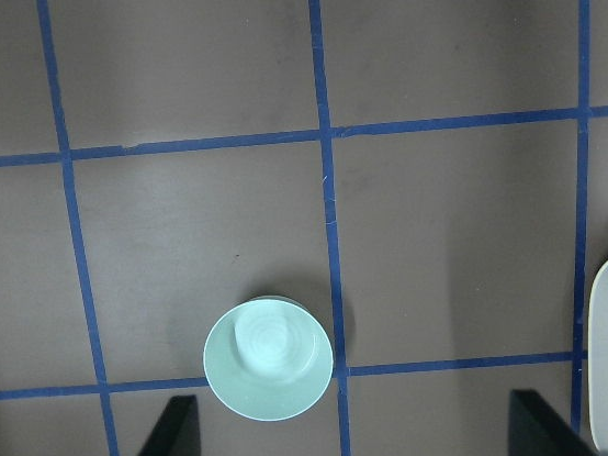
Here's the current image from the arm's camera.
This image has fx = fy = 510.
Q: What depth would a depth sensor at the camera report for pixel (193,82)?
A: 46.0cm.
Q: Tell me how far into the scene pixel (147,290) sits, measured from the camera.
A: 49.9cm.
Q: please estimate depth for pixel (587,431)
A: 52.1cm.
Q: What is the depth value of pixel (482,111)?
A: 45.9cm.
